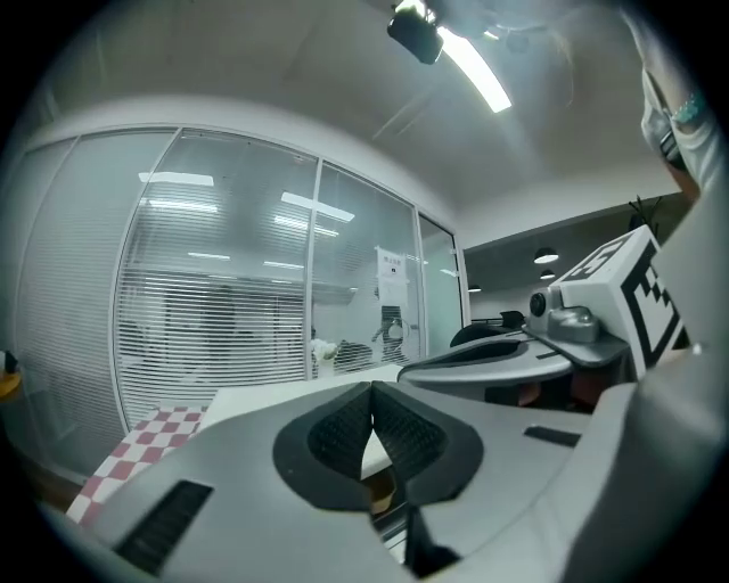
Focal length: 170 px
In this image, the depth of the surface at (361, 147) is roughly 139cm.
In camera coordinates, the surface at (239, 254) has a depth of 76cm.
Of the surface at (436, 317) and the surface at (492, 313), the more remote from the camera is the surface at (492, 313).
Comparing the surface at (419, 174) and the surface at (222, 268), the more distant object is the surface at (419, 174).
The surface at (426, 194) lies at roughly 189cm from the camera.
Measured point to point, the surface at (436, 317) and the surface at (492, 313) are 453cm apart.
